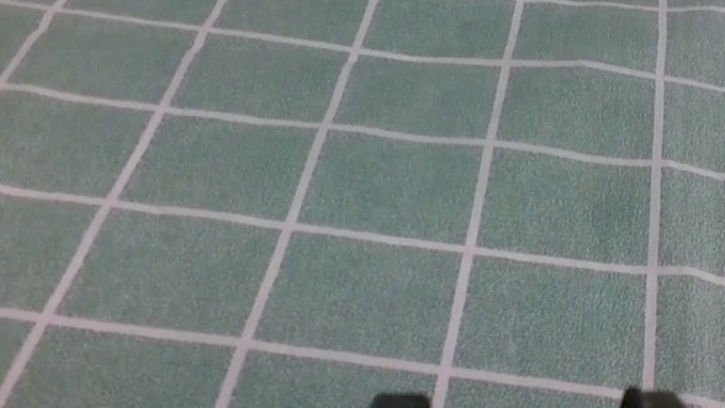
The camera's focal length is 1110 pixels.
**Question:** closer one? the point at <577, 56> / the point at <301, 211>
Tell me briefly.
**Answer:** Closer: the point at <301, 211>

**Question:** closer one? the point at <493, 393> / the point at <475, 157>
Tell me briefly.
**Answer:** Closer: the point at <493, 393>

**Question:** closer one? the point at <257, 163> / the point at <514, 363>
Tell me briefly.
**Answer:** Closer: the point at <514, 363>

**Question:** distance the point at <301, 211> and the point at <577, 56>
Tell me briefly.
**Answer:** 10.9 centimetres

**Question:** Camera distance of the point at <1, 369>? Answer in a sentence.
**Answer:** The camera is 26.9 centimetres from the point at <1, 369>.

